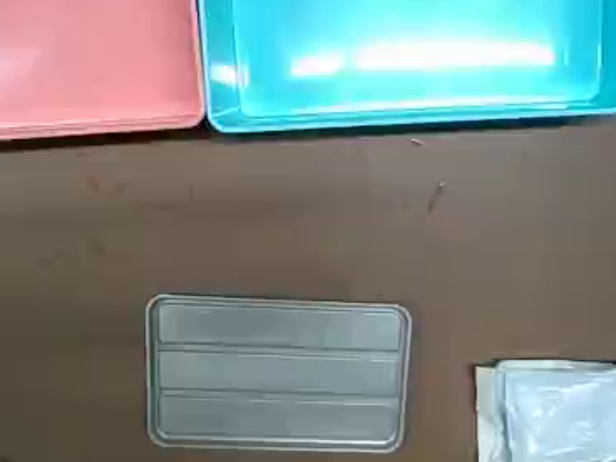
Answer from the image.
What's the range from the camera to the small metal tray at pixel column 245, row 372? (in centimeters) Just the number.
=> 59.5
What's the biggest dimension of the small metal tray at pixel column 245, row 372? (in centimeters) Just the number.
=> 23.7
